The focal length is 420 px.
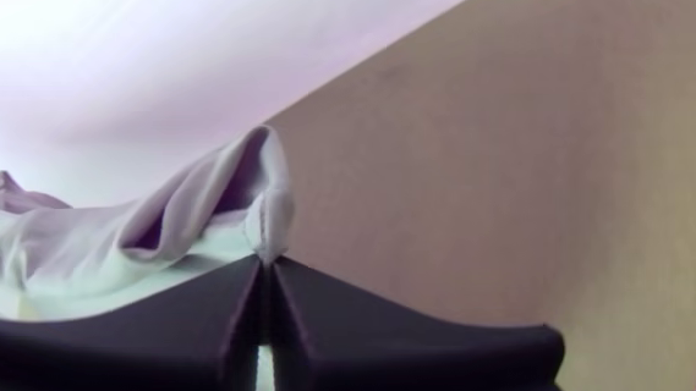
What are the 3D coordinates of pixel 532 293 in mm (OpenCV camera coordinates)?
(132, 70, 272)

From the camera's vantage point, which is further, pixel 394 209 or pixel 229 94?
pixel 229 94

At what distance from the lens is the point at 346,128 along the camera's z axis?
41.9 cm

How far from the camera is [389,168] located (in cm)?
37.5

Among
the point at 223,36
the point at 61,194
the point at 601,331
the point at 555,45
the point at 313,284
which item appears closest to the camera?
the point at 313,284

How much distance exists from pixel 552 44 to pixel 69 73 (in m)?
0.503

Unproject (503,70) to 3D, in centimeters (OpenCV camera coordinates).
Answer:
(14.3, -10.7, 34.8)

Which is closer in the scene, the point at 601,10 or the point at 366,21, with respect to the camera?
the point at 601,10

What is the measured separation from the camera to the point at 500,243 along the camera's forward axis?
29.8cm

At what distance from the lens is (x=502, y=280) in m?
0.287

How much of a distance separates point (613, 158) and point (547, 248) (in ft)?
0.278

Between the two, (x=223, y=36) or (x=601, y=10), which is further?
(x=223, y=36)

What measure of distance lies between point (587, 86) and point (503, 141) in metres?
0.089

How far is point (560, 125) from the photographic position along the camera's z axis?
0.994ft

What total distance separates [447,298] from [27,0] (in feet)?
1.564

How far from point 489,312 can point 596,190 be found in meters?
0.117

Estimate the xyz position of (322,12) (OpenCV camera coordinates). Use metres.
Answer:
(-0.022, -0.192, 0.414)

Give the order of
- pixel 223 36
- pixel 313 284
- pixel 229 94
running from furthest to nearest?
pixel 229 94, pixel 223 36, pixel 313 284

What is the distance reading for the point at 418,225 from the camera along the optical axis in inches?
13.36

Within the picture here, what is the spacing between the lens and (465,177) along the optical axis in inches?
13.11

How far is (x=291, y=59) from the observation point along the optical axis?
45.4 cm

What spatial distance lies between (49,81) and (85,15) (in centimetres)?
10.7

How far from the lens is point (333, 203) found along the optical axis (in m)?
0.392
